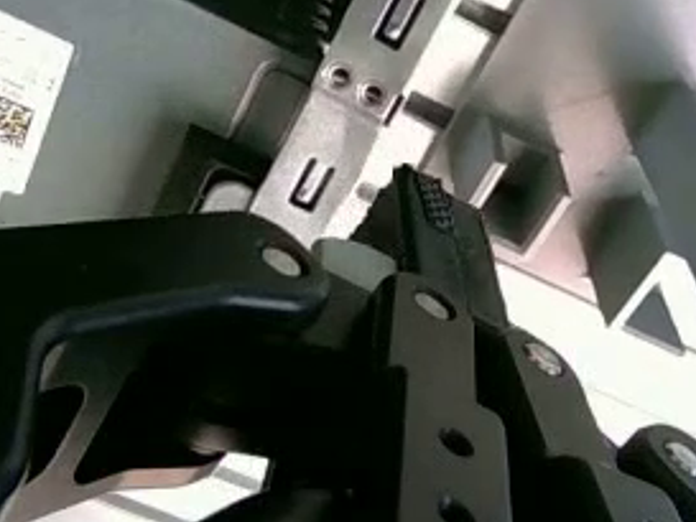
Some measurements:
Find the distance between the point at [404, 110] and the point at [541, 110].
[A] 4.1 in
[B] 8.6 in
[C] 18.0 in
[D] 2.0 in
[D]
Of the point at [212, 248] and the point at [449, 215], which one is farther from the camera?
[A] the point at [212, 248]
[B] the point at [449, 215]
[B]
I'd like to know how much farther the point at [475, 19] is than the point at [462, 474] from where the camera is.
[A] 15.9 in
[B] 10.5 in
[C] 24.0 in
[B]
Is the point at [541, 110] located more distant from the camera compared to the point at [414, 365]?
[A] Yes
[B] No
[A]
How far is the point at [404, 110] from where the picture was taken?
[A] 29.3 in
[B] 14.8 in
[B]
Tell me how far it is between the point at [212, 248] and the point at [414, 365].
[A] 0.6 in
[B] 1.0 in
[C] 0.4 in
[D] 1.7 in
[B]
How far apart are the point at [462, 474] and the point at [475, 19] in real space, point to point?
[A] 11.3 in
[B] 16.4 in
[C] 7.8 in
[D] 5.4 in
[A]
